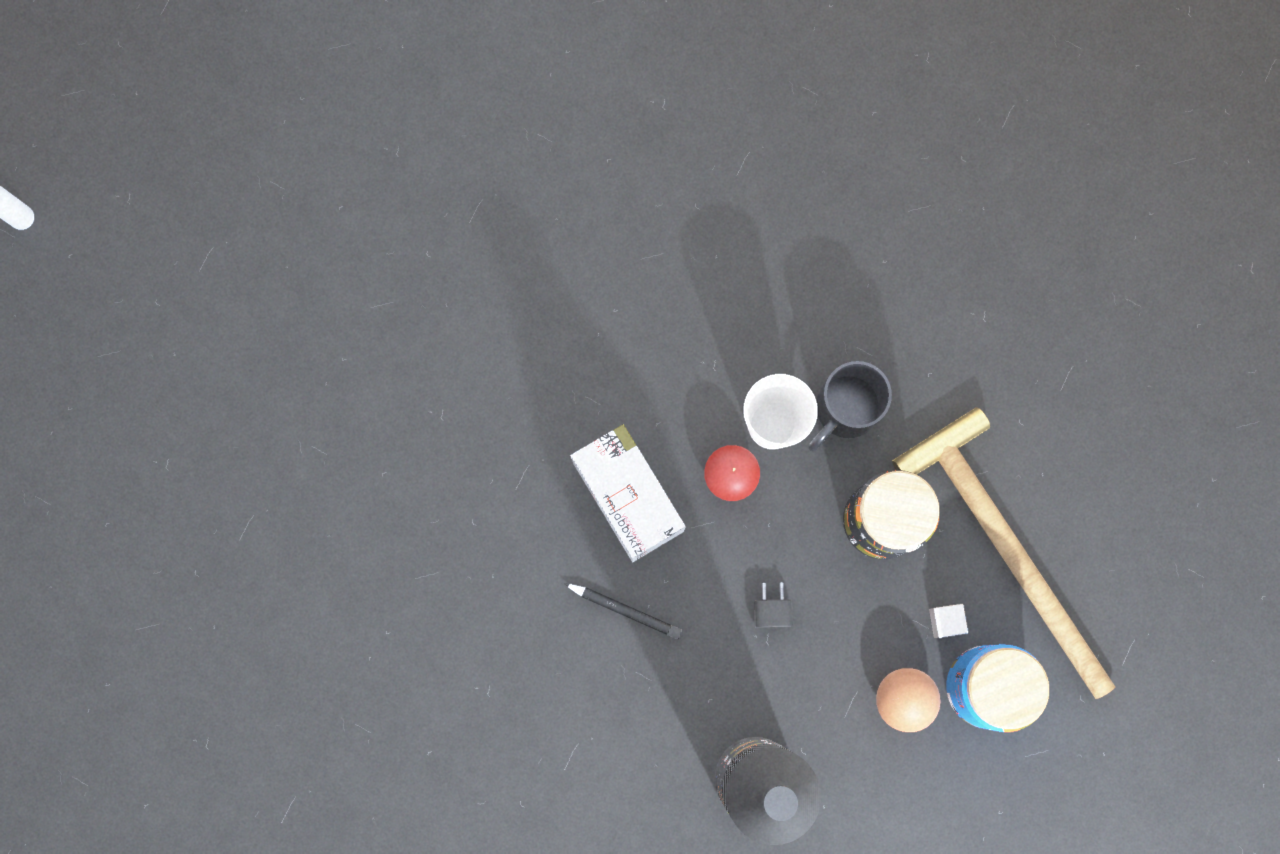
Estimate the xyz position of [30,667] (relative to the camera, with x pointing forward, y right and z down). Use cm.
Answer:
(176.0, -65.7, 25.9)

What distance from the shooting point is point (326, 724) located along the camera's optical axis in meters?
1.752

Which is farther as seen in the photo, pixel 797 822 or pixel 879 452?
pixel 879 452

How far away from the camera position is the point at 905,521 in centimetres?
165.2

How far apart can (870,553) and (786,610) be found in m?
0.108

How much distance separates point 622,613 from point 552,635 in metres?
0.080

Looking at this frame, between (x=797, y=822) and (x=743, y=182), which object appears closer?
(x=797, y=822)

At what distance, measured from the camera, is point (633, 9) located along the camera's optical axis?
1868mm

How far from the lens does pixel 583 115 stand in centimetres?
185.0

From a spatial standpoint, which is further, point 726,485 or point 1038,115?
point 1038,115

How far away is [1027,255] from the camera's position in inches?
71.92

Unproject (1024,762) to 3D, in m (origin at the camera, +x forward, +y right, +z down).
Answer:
(1.747, 0.411, 0.359)

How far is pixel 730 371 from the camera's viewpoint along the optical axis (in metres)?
1.808

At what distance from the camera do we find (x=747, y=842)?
1735 mm

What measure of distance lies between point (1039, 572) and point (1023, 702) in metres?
0.170

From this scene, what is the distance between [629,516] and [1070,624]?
0.486 metres

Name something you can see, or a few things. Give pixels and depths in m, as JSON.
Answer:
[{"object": "mug", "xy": [851, 401], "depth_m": 1.799}, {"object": "bottle", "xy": [767, 790], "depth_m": 1.450}]

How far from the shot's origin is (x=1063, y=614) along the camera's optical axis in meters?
1.746
